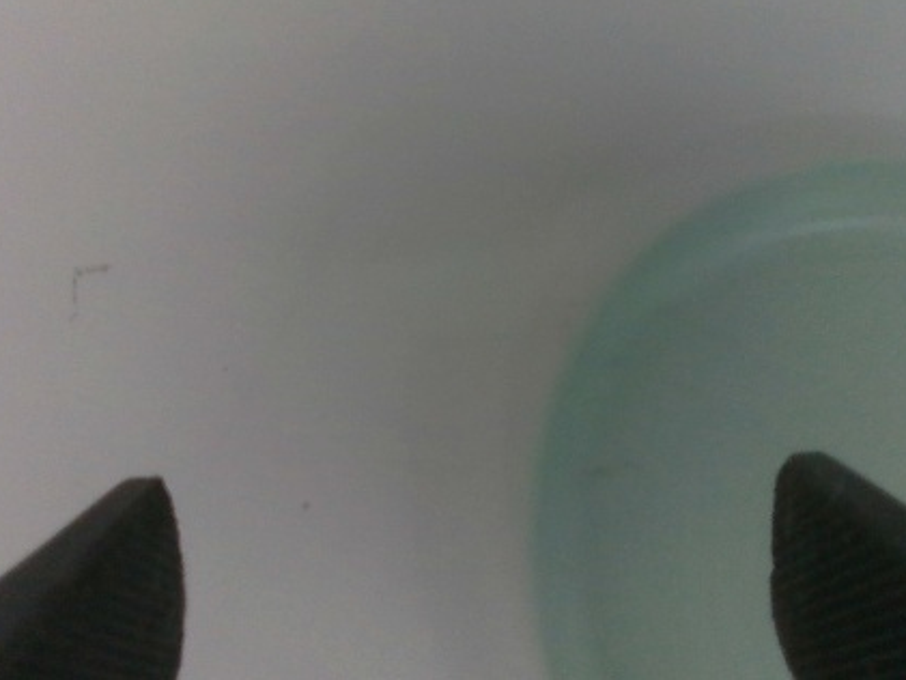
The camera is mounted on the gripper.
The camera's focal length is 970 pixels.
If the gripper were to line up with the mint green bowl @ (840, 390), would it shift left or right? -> Should be right.
